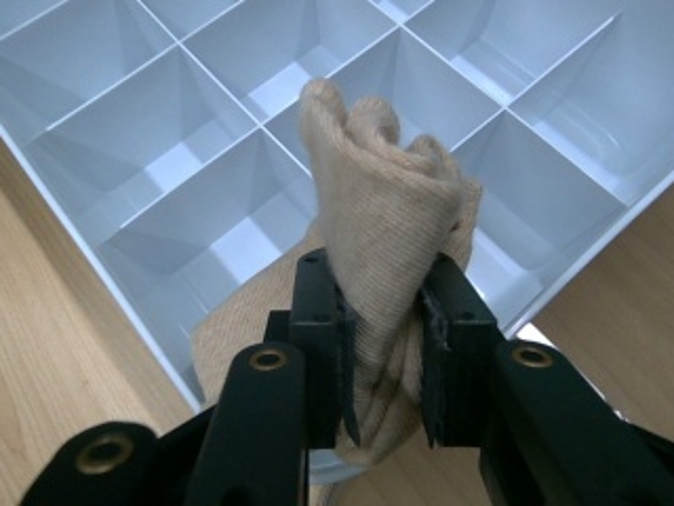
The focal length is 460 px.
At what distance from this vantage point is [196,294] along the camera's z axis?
0.22 metres

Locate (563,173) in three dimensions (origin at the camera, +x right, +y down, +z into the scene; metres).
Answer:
(0.091, -0.032, 0.185)

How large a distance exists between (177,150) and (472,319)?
0.717ft

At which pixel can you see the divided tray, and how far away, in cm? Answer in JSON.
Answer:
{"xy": [76, 64], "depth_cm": 24.4}

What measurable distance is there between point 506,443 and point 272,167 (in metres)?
0.17

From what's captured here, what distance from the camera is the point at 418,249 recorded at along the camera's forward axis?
77 mm

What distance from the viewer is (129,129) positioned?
22.2cm

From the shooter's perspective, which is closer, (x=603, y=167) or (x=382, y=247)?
(x=382, y=247)

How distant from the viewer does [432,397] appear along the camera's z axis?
7.9 cm

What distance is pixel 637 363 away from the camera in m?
0.20

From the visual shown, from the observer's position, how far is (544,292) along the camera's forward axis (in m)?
0.14

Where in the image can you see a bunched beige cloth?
(388,211)

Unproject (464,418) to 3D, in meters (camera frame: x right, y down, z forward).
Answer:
(0.021, 0.027, 0.075)

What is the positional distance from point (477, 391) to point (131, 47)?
0.887 feet

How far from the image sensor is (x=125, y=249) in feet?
0.61

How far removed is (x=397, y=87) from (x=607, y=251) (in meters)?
0.13

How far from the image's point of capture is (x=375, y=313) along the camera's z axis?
8.2 centimetres

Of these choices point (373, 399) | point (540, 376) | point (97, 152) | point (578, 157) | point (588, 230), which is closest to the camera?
point (540, 376)

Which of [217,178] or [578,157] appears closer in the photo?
[217,178]
